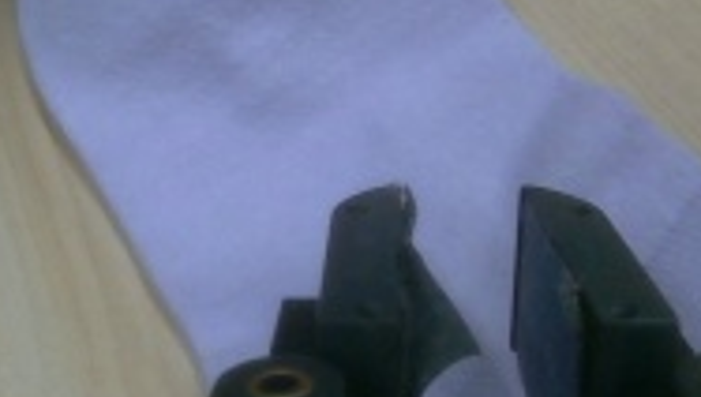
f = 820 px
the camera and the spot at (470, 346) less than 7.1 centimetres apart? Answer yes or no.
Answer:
No.
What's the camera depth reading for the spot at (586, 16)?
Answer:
16.3 centimetres or so.
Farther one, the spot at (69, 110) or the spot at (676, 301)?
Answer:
The spot at (69, 110) lies farther out.
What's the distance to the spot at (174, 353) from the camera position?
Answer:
Its depth is about 13.7 centimetres.
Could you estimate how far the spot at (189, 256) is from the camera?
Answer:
Roughly 14.3 centimetres.
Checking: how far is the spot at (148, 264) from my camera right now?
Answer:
Around 14.4 centimetres.
